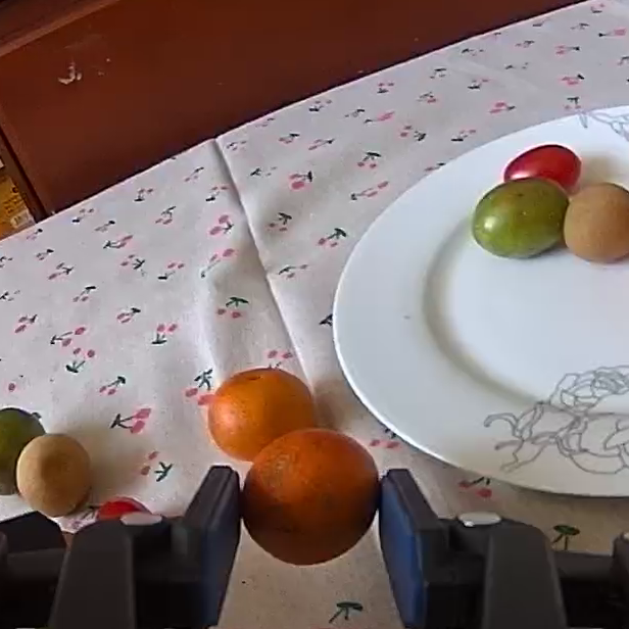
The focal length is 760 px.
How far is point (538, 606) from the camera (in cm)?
7.4
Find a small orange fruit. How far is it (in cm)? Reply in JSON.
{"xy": [312, 484], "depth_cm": 13.4}
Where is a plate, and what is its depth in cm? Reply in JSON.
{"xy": [550, 374], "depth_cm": 21.0}
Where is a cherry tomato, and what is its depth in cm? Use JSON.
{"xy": [545, 161], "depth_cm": 27.2}
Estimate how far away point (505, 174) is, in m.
0.284
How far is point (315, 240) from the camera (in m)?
0.322
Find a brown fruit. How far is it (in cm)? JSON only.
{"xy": [601, 216], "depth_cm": 22.9}
